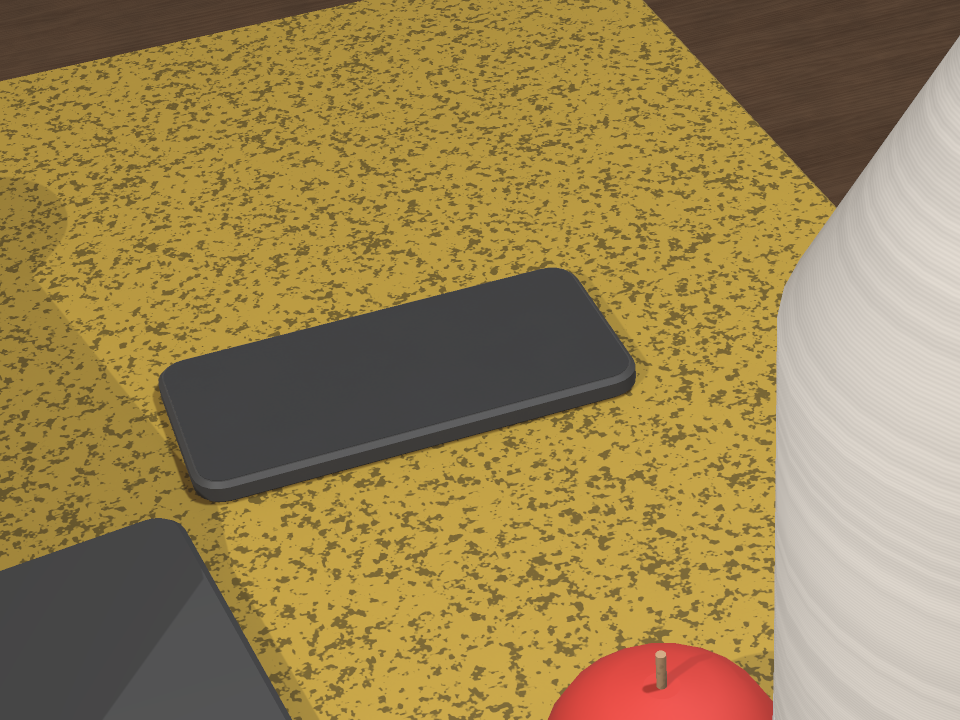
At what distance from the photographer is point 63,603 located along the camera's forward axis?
0.595 metres

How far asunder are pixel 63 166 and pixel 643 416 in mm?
279

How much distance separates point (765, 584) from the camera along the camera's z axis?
23.47 inches

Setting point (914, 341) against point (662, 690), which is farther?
point (662, 690)

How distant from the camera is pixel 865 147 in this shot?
202.0 centimetres

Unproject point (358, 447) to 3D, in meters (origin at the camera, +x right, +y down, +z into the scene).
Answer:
(-0.038, 0.027, 0.648)

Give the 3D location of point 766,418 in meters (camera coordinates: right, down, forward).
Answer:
(0.090, 0.018, 0.657)

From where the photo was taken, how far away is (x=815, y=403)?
0.285 metres

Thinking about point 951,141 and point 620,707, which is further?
point 620,707

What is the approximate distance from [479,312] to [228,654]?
17.4cm

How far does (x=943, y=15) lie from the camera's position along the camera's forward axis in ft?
7.288

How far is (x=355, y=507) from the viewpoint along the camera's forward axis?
637 mm

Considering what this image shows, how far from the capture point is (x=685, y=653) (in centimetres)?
50.1

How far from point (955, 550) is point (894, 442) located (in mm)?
16

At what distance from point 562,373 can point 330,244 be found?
127 mm

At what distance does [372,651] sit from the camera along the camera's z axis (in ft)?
1.924

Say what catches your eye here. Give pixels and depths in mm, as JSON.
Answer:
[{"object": "phone", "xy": [391, 382], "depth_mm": 673}]

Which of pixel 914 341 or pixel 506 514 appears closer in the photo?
pixel 914 341
